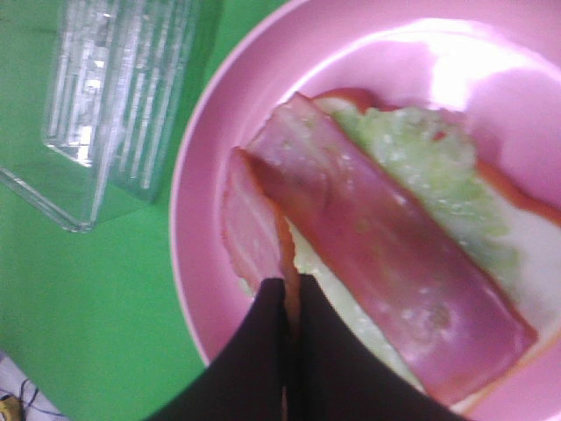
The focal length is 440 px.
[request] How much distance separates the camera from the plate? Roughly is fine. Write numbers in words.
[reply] six inches
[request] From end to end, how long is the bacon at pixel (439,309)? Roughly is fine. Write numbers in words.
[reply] five inches
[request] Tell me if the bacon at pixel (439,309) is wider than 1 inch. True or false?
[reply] true
